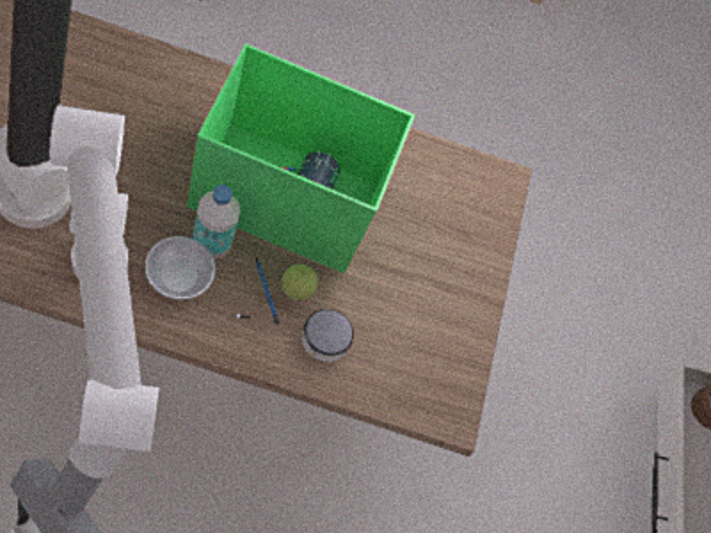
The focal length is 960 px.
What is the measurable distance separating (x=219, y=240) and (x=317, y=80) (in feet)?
1.008

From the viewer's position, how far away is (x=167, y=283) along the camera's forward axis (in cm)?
159.2

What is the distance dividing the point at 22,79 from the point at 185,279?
0.443 meters

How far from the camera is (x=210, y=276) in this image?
62.59 inches

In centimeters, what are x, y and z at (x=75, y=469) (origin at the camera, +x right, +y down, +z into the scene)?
(-30.6, 22.2, 102.1)

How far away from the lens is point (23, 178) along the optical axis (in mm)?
1464

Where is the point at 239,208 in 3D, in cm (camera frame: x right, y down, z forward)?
(-19.0, -9.4, 156.0)

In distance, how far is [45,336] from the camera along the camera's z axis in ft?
7.260

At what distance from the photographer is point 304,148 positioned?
5.763ft

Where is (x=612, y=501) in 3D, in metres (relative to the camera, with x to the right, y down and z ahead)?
(0.626, 0.576, 2.369)

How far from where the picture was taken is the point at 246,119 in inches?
68.58

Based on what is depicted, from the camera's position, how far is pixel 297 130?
1720 millimetres

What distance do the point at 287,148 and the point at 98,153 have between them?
699 millimetres

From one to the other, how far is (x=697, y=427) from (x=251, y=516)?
3.639 feet

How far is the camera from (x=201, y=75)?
180.2 centimetres

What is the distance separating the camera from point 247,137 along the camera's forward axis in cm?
176.0
